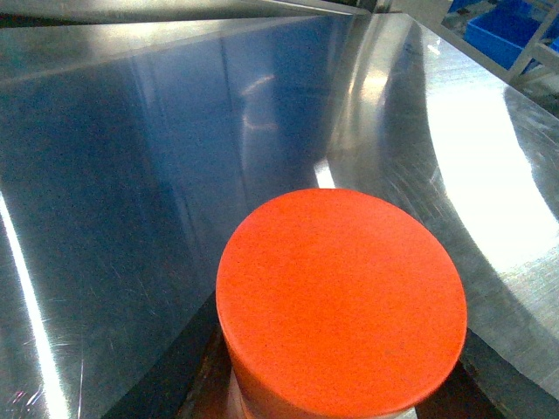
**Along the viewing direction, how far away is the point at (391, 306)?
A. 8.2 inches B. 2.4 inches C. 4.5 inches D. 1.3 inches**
B.

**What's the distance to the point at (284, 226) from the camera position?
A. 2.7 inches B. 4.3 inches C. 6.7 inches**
A.

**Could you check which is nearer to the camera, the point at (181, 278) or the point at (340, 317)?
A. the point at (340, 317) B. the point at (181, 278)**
A.

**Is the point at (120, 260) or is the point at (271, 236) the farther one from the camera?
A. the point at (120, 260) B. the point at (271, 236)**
A.

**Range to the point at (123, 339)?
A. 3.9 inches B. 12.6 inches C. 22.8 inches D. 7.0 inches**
D.

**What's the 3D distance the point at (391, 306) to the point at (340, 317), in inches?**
0.4 inches

